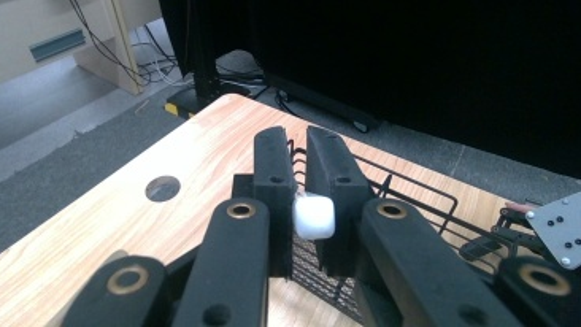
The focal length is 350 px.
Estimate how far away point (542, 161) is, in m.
1.119
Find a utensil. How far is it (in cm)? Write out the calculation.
Position in the image: (315, 218)
Edges: (314, 194), (314, 240)
Apparent span = 240 - 194 = 46 px
Real span ≈ 1.0 cm
Distance from the camera = focal length * real span / apparent span = 350 * 1.0 / 46 = 7.6 cm
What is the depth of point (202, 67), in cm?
157.7
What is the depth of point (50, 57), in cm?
137.5
